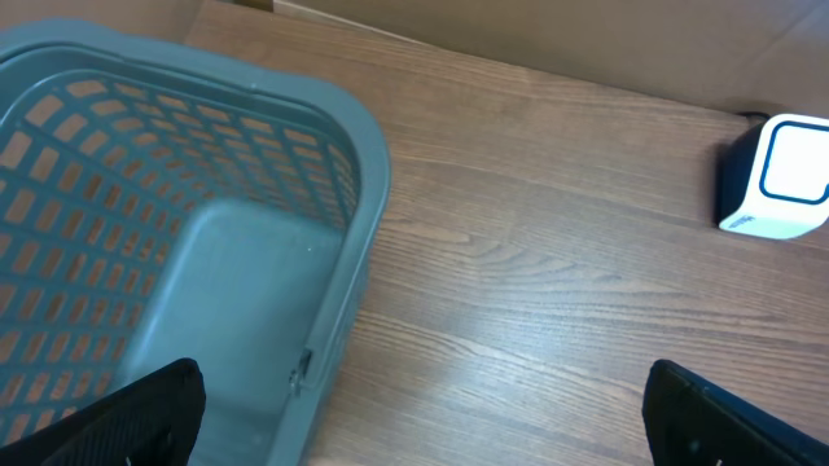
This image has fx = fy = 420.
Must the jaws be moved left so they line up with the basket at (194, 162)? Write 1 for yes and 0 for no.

1

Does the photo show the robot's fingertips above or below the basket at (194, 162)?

below

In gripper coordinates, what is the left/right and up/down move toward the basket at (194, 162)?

left by 224mm and down by 49mm

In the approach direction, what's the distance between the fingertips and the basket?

339mm

